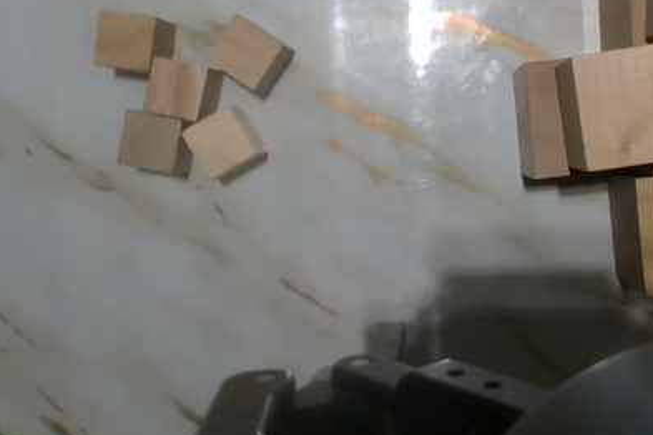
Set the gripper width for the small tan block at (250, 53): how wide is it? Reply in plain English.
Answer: The width across the small tan block at (250, 53) works out to 3.5 cm.
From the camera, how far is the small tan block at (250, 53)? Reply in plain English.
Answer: The z-distance from the camera to the small tan block at (250, 53) is 39.8 cm.
